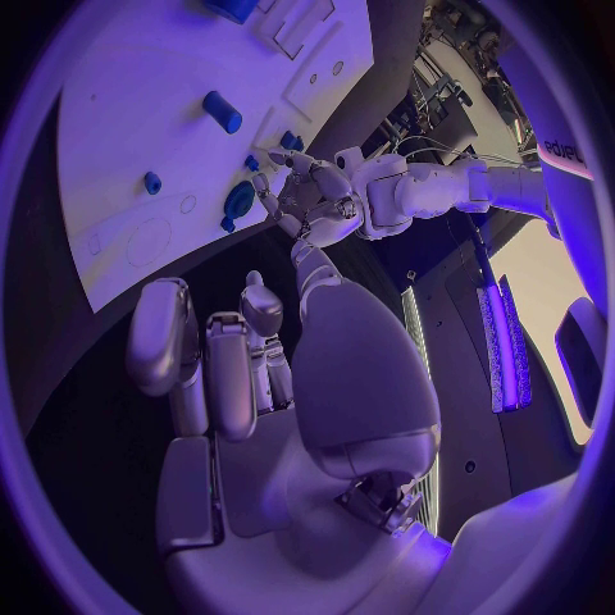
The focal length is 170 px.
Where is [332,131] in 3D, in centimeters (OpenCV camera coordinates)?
(7.2, -34.1, 33.4)

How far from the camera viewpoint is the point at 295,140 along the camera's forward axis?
218 mm

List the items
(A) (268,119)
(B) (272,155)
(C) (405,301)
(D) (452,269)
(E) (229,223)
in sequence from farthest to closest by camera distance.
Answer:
(C) (405,301)
(D) (452,269)
(E) (229,223)
(B) (272,155)
(A) (268,119)

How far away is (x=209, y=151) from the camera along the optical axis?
146mm

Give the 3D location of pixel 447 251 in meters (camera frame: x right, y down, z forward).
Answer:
(2.638, -0.799, 2.424)

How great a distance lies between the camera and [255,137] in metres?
0.185

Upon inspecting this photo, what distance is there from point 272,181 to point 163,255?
0.761 feet

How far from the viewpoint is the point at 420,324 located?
7.587 ft

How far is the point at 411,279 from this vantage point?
2.898 meters

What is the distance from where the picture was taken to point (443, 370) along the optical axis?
65.31 inches

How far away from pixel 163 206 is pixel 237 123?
0.118m

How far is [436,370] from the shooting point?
175.1cm

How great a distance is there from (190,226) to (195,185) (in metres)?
0.059

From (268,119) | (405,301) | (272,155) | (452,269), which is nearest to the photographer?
(268,119)

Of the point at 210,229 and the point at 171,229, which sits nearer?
the point at 171,229

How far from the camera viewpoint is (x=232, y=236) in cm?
36.5

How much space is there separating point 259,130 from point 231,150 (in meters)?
0.044

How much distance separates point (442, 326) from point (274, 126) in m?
2.716

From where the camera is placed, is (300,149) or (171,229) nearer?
(171,229)

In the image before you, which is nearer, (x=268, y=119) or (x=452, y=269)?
(x=268, y=119)

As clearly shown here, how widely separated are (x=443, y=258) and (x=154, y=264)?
145.10 inches

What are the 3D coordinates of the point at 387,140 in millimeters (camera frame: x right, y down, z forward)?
(829, -1303, 1267)

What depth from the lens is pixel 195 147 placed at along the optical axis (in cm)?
12.8
